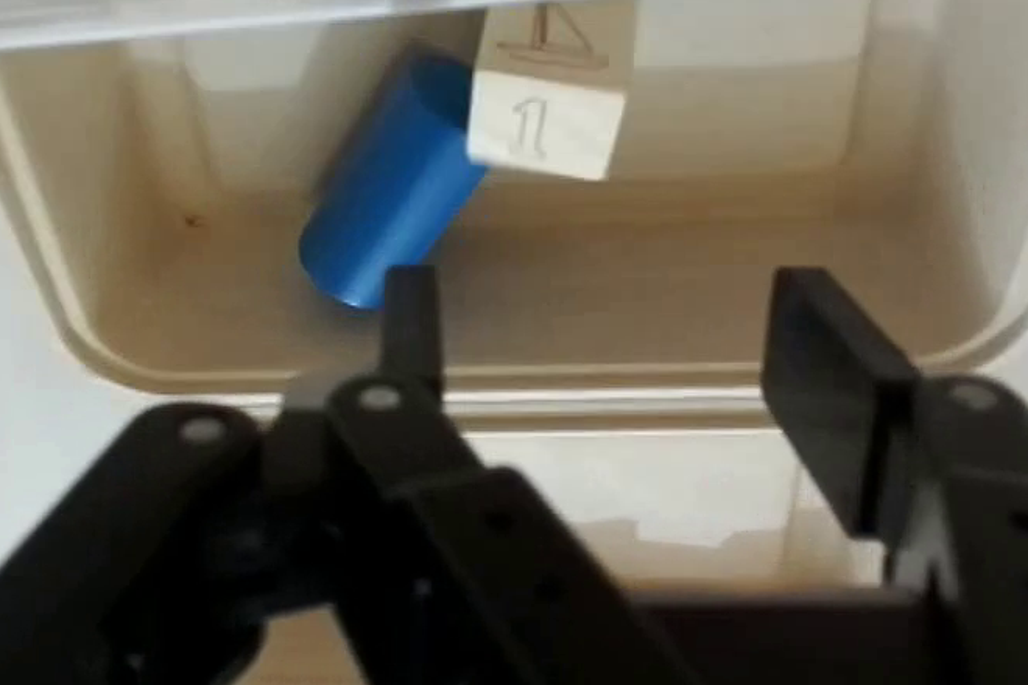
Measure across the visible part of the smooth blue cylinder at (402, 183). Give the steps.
Real span ≈ 3.2 cm
Edge pixels: (348, 150), (453, 216)
Span in pixels = √((453 − 348)² + (216 − 150)²) = 124 px
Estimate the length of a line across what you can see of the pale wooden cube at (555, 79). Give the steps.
Real span ≈ 3.5 cm
Edge pixels: (476, 68), (627, 90)
Span in pixels = √((627 − 476)² + (90 − 68)²) = 153 px
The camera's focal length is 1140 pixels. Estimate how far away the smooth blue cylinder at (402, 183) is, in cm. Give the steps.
Distance = focal length × real span ÷ span in pixels = 1140 × 3.2 ÷ 124 = 29.4 cm
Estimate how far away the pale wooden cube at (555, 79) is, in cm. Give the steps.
Distance = focal length × real span ÷ span in pixels = 1140 × 3.5 ÷ 153 = 26.1 cm
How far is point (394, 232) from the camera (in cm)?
29.2
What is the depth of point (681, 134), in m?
0.30
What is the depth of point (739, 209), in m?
0.31
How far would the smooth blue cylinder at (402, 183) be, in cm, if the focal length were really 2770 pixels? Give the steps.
Distance = focal length × real span ÷ span in pixels = 2770 × 3.2 ÷ 124 = 71.5 cm
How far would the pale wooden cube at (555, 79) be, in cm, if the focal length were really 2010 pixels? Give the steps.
Distance = focal length × real span ÷ span in pixels = 2010 × 3.5 ÷ 153 = 46.0 cm
